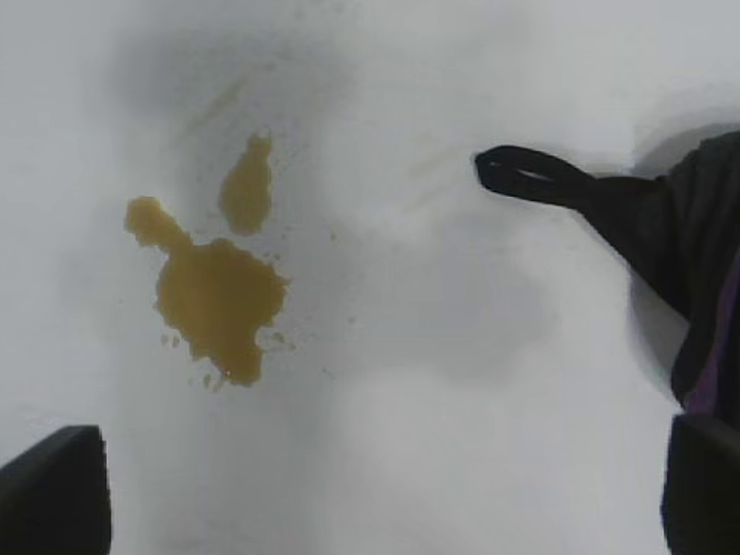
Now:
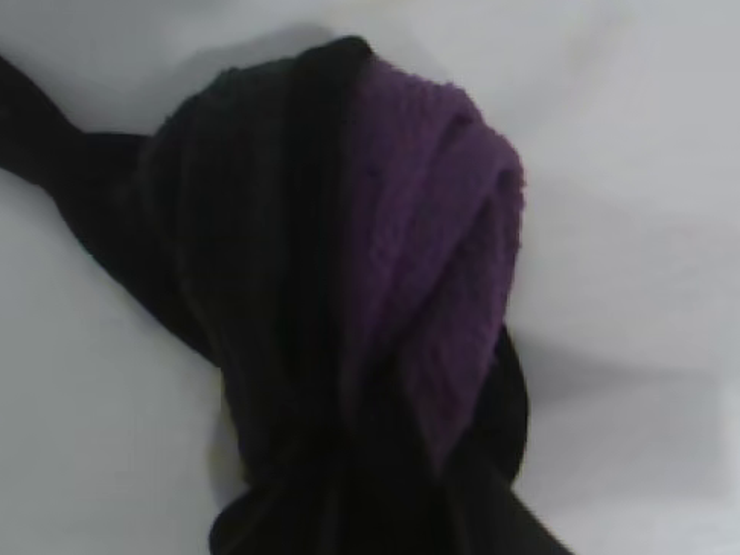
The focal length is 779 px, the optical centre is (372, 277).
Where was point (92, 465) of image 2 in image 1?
[94, 384]
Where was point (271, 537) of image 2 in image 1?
on the gripper
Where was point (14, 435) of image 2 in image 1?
[64, 379]
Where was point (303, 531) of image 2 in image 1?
on the gripper
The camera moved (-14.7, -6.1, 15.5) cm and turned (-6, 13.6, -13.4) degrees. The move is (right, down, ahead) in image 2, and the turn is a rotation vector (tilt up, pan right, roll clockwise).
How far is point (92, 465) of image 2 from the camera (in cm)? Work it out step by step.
In image 1: (94, 384)
Lens distortion: small
With the camera's turn undone = (94, 384) rotated by (6, -13.6, 13.4) degrees = (-145, 212)
Shift in y = 212 − 465 = -253 px
Pixels from centre = 212 − 277 = -65 px
Depth = (focal length × move down − pixels from centre × move ahead) / shift = (779 × (-6.1) − (-65) × 15.5) / (-253) = (-4751.9 − (-1007.5)) / (-253) = -3744.4 / (-253) = 14.8 cm
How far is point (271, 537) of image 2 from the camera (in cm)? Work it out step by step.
In image 1: it moves with the camera, so can't triangulate
Estimated depth ≈ 8.5 cm
